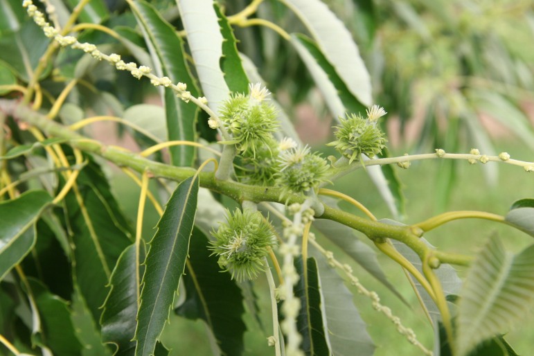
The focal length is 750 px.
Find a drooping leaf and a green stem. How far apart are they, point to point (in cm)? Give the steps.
Drooping leaf: at (95, 235), depth ≈ 33.7 cm
Green stem: at (456, 217), depth ≈ 23.6 cm
Difference across the image ≈ 13.9 cm
Depth difference = 33.7 − 23.6 = 10.1 cm
Straight-line distance = √(difference across the image² + depth difference²) = √(13.9² + 10.1²) = 17.2 cm
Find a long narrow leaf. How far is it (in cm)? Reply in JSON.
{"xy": [213, 297], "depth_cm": 31.0}
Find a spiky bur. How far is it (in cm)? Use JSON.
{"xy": [243, 243], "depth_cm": 24.4}
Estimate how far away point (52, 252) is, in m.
0.358
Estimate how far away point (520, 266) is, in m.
0.216
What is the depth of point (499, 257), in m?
0.217
